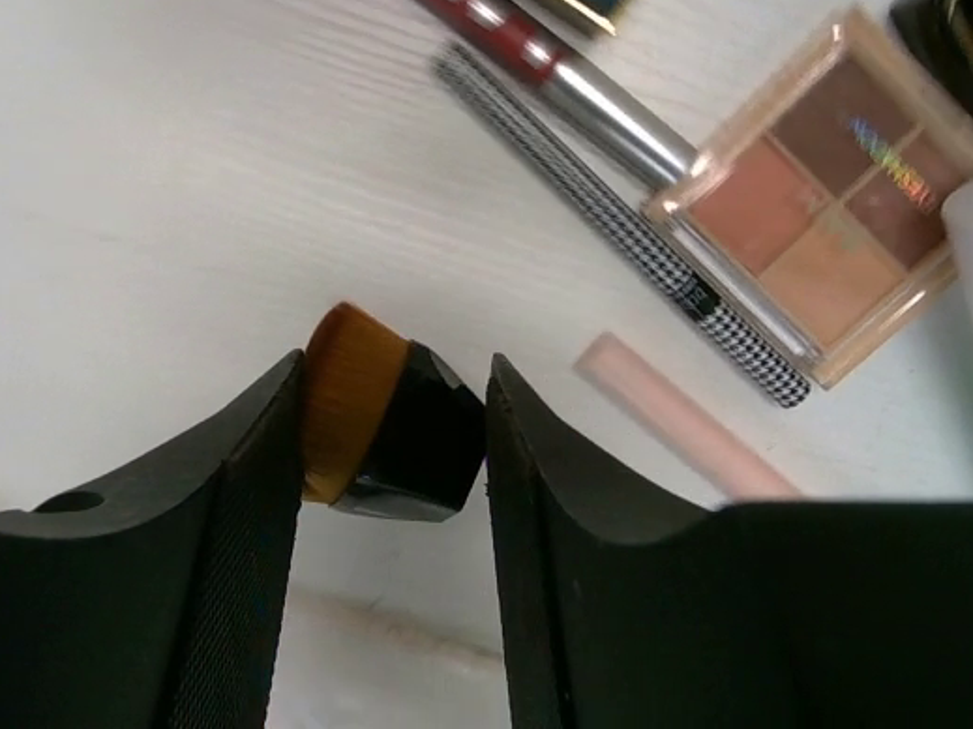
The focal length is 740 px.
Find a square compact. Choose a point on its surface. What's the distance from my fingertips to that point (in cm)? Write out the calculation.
Where the fingertips would meet: at (398, 372), depth ≈ 14.9 cm
Square compact: at (818, 190), depth ≈ 17.9 cm
Ahead = object depth - fingertip depth = 17.9 - 14.9 = 3.0 cm
Right of the fingertips ≈ 10.1 cm
Down from the fingertips ≈ -4.1 cm
Total distance = √(ahead² + right² + down²) = √(3.0² + 10.1² + (-4.1)²) = 11.3 cm
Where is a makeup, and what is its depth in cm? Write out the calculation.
Position in the image: (627, 231)
Edge pixels: (443, 55), (801, 399)
Span in pixels = √((801 - 443)² + (399 - 55)²) = 496 px
Actual span ≈ 12.7 cm
Depth = focal length × actual span / span in pixels = 740 × 12.7 / 496 = 18.9 cm
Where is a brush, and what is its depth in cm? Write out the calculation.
Position in the image: (394, 424)
Edge pixels: (387, 515), (400, 336)
Span in pixels = √((400 - 387)² + (515 - 336)²) = 179 px
Actual span ≈ 3.5 cm
Depth = focal length × actual span / span in pixels = 740 × 3.5 / 179 = 14.5 cm
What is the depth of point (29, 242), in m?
0.202
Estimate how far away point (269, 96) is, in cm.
18.9
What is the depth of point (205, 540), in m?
0.074
